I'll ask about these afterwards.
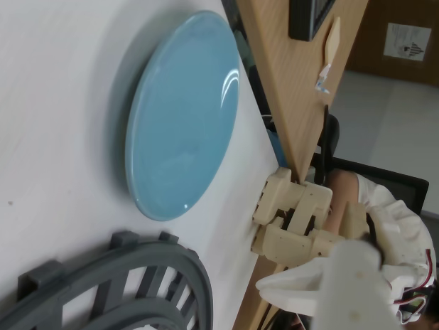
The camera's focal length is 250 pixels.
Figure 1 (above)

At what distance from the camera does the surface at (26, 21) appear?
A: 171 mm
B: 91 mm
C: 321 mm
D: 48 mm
B: 91 mm
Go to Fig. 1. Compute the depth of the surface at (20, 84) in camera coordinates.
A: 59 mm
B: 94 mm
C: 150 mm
B: 94 mm
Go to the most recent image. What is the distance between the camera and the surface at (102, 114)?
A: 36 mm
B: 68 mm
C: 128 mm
C: 128 mm
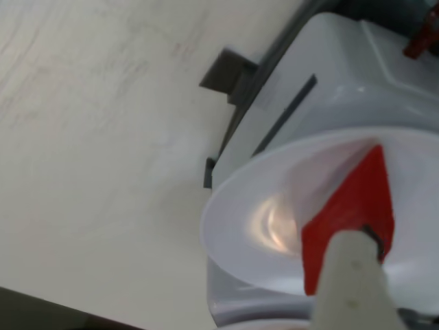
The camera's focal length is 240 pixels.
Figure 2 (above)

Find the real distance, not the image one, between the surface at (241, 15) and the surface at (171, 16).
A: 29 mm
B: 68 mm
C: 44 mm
A: 29 mm
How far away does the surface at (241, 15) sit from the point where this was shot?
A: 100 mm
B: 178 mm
A: 100 mm
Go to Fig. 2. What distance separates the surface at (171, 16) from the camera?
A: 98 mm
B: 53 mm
A: 98 mm
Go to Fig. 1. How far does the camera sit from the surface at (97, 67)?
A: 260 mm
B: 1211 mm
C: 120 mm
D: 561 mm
C: 120 mm
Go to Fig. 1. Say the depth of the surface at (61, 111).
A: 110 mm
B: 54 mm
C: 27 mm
A: 110 mm
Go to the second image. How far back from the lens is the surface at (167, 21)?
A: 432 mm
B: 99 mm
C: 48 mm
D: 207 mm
B: 99 mm
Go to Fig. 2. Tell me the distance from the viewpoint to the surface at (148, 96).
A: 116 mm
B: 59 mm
A: 116 mm
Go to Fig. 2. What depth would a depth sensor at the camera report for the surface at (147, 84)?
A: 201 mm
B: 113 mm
B: 113 mm
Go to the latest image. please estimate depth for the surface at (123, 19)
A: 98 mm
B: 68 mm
A: 98 mm
